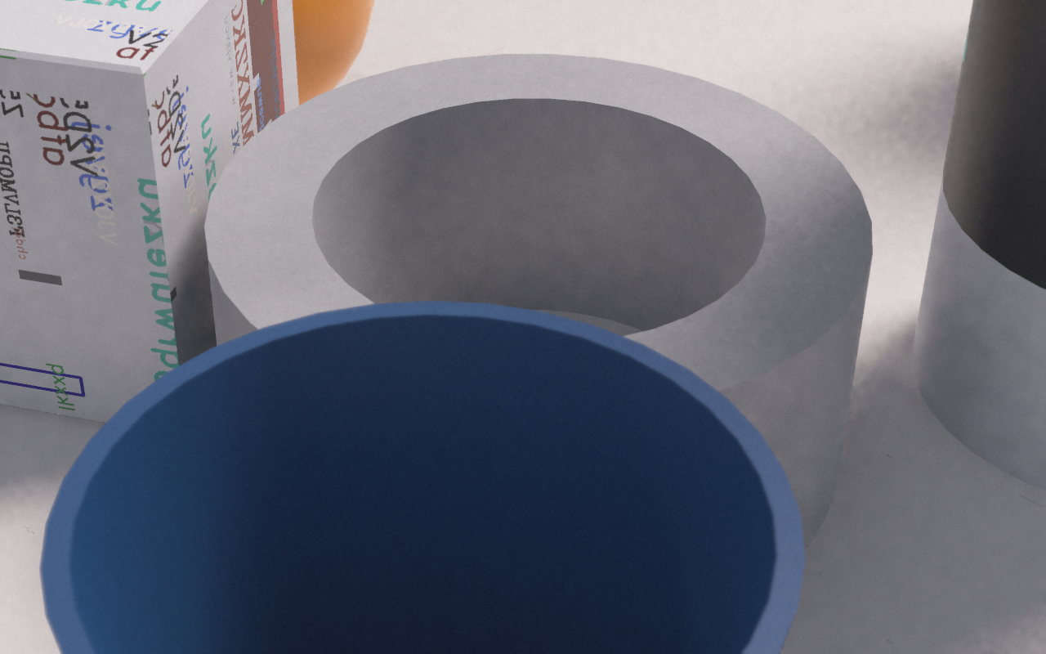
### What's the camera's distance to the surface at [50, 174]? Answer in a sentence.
It's about 11.9 inches away.

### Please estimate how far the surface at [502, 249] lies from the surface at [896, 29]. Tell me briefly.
Looks like 6.4 inches.

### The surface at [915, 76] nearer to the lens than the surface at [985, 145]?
no

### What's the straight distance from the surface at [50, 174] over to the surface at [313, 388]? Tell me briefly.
roughly 3.8 inches

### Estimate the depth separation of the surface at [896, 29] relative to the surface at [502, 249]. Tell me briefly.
4.4 inches more distance.

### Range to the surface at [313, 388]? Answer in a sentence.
The surface at [313, 388] sits about 9.0 inches away.

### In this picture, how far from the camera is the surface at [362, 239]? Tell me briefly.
13.1 inches or so.

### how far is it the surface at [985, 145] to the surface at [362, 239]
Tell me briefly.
Roughly 4.4 inches.

